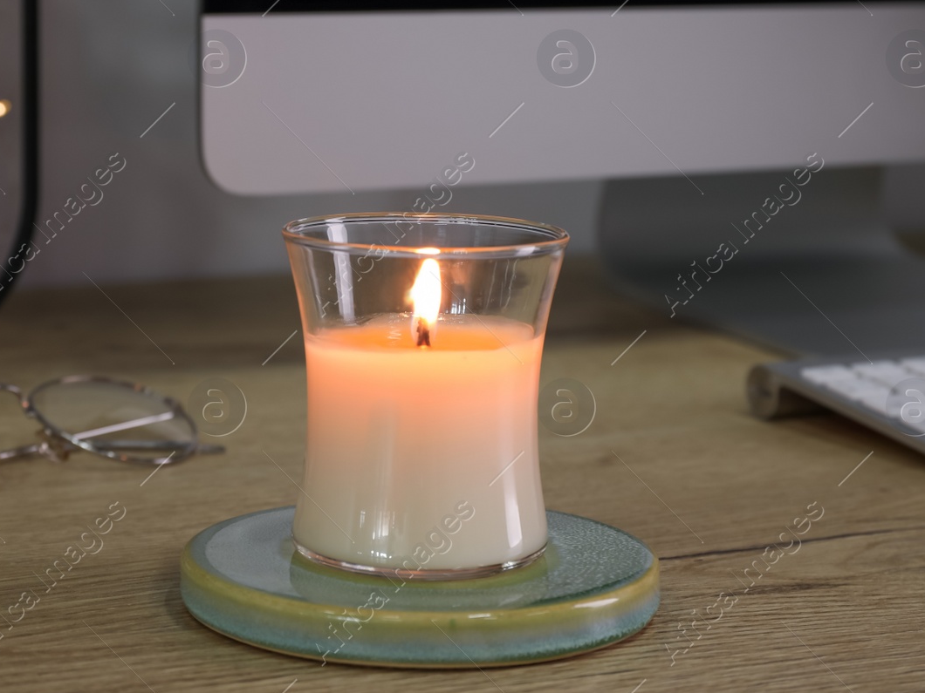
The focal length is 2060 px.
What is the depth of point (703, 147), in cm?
74.5
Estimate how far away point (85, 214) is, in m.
0.952
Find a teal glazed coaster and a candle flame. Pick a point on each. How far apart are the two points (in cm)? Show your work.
Teal glazed coaster: pixel (419, 612), depth ≈ 46.7 cm
Candle flame: pixel (426, 300), depth ≈ 48.5 cm
Gap in the image plane ≈ 7.0 cm
Depth gap = 48.5 − 46.7 = 1.8 cm
Straight-line distance = √(gap in the image plane² + depth gap²) = √(7.0² + 1.8²) = 7.2 cm
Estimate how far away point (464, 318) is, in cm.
49.1
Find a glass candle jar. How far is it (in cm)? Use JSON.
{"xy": [421, 390], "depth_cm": 48.3}
